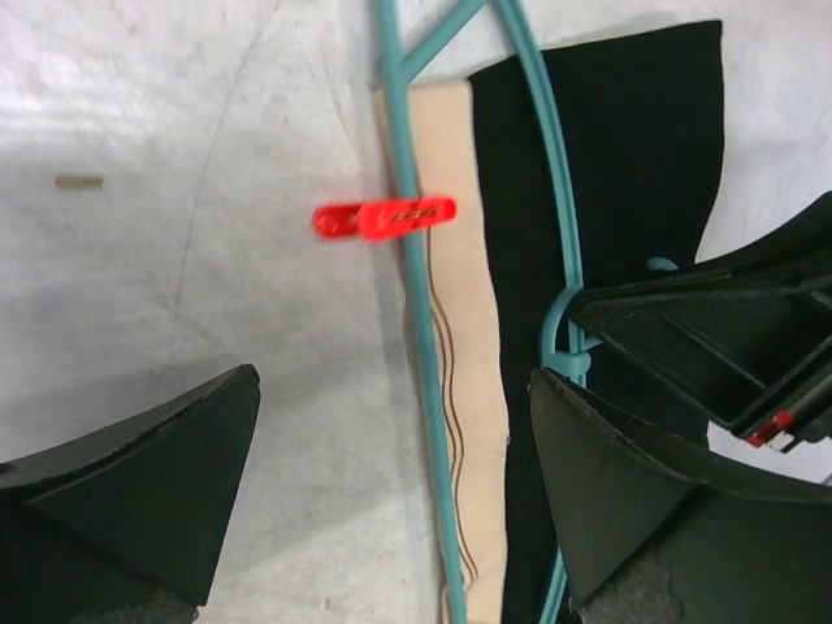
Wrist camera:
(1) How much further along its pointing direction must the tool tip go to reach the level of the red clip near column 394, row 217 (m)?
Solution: Something like 0.053 meters.
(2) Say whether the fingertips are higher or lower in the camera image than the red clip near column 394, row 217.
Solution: In the camera image, the fingertips appear lower than the red clip near column 394, row 217.
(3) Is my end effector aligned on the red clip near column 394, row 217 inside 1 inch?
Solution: yes
